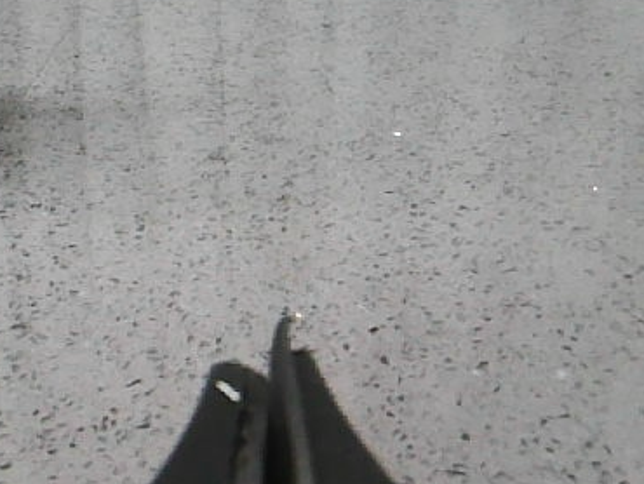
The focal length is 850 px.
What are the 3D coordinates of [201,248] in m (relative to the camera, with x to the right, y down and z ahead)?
(-0.036, 0.002, 0.254)

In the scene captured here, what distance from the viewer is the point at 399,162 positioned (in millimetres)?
299

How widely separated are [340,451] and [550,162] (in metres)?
0.228

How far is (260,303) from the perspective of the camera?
233 mm

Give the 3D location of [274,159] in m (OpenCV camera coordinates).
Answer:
(-0.017, -0.029, 0.298)

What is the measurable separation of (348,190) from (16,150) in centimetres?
12.2

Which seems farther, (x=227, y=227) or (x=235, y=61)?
(x=235, y=61)

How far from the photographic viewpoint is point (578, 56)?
37.7 centimetres

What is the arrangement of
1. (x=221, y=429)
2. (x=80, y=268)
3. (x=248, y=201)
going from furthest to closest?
(x=248, y=201)
(x=80, y=268)
(x=221, y=429)

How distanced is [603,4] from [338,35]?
137 millimetres

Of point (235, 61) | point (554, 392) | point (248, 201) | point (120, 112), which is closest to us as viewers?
point (554, 392)

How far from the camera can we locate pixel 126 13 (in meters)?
0.421

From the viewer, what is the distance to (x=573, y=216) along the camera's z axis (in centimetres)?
27.1

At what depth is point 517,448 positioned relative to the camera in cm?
19.5

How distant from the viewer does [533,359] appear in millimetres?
218

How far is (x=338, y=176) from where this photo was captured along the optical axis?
0.951ft

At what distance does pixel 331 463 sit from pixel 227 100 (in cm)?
26.5

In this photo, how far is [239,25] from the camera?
40.8 cm

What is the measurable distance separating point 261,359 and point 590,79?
211 mm

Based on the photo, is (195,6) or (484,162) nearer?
(484,162)

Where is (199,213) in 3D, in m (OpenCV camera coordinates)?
(-0.039, -0.009, 0.269)

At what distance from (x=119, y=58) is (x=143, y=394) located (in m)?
0.211

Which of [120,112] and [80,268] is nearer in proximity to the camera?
[80,268]
